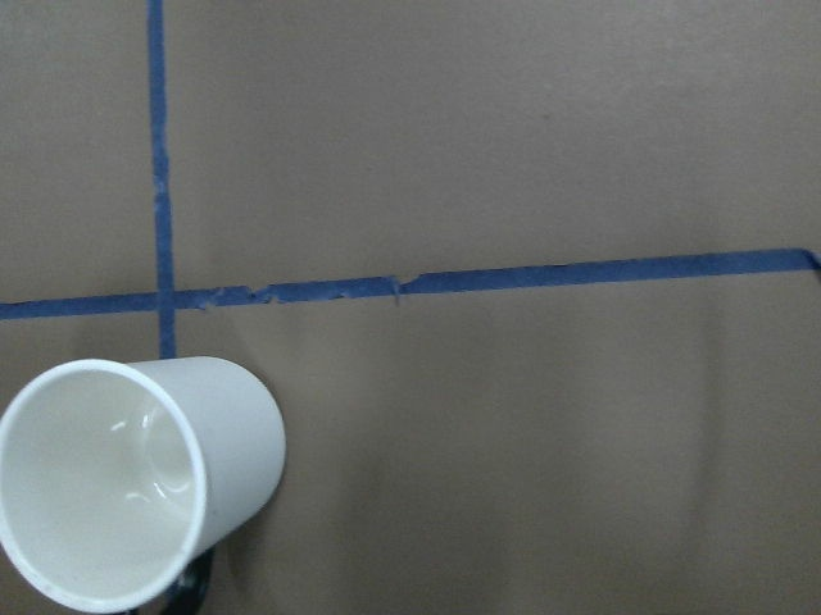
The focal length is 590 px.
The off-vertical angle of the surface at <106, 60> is 90 deg.
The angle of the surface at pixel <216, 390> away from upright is 3 deg.
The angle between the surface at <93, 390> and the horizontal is 80 deg.
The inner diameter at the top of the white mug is 3 in.
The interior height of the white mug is 3 in.
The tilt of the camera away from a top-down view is 12 deg.
